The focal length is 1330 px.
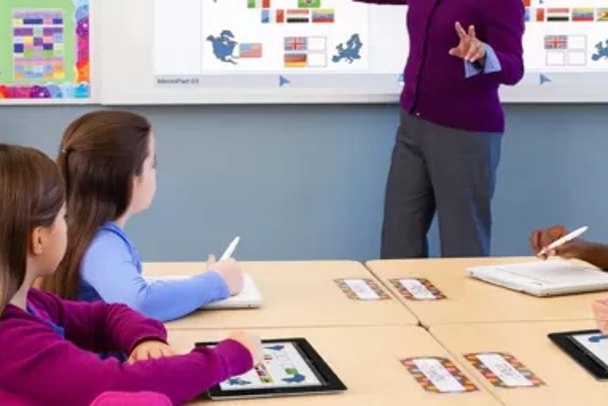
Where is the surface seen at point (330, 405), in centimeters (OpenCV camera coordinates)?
(4, 29, 190)

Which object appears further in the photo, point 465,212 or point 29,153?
point 465,212

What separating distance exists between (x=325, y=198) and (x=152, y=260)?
0.64 metres

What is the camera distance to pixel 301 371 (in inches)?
80.9

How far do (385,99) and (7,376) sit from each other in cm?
281

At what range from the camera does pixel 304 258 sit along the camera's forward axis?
4.59 m

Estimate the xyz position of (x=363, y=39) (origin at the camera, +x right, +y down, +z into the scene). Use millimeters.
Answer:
(201, -553, 4478)

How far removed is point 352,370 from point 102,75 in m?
2.53

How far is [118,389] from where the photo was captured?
6.05 feet

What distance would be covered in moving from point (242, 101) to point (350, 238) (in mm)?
608

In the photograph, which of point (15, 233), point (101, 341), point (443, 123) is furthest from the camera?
point (443, 123)

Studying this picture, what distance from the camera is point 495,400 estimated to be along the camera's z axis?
1935 millimetres

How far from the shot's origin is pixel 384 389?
1.99m

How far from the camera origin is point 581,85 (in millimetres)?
4536

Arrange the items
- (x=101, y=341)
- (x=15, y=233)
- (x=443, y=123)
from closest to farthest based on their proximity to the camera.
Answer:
(x=15, y=233), (x=101, y=341), (x=443, y=123)

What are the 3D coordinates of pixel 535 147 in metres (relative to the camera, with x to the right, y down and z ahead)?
(0.80, -0.19, 4.59)

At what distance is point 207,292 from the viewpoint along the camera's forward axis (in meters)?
2.46

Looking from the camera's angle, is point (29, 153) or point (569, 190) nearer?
point (29, 153)

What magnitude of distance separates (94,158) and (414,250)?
1.99 m

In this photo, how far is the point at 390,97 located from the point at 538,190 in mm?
626

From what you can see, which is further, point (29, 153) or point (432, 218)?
point (432, 218)

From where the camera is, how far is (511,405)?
190 centimetres

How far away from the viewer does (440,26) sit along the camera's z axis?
4023mm
